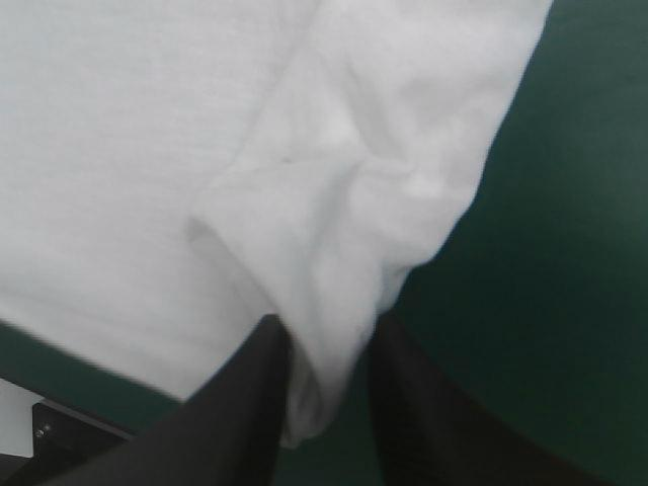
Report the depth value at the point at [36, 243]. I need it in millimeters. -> 176 millimeters
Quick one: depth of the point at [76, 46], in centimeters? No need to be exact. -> 15 centimeters
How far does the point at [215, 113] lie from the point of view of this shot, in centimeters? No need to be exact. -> 14 centimeters
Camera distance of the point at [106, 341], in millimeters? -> 178 millimeters
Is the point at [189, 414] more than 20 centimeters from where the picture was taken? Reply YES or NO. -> NO
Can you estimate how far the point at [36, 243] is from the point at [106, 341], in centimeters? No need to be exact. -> 4 centimeters
